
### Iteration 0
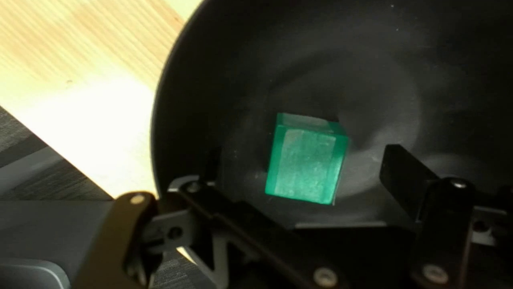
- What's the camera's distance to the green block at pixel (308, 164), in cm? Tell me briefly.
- The depth is 16.1 centimeters.

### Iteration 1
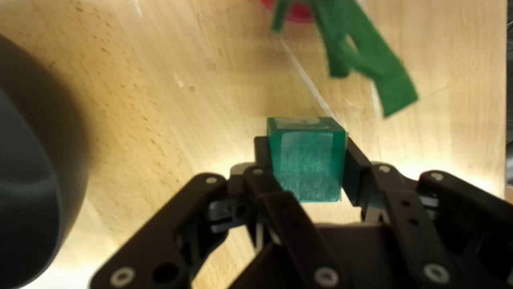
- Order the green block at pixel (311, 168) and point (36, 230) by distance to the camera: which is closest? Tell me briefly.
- the green block at pixel (311, 168)
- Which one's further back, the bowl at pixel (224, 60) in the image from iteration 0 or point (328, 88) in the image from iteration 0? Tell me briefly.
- I'd go with point (328, 88) in the image from iteration 0.
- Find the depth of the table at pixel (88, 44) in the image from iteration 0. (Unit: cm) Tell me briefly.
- 18.6 centimeters.
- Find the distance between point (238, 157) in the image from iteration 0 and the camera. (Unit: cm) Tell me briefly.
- 18.4 centimeters.
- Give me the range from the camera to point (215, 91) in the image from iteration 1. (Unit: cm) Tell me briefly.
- Looks like 18.8 centimeters.
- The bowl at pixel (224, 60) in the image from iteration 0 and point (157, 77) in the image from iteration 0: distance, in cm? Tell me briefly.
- Roughly 6.0 centimeters in a straight line.
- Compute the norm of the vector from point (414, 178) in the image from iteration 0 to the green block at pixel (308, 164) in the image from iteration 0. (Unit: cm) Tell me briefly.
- 5.2 centimeters or so.
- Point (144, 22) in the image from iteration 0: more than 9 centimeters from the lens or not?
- Yep.
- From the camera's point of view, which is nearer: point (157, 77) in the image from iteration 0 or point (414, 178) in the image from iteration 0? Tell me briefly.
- Point (414, 178) in the image from iteration 0, I think.
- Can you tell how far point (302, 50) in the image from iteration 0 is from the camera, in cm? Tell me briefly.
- 16.6 centimeters from the camera.
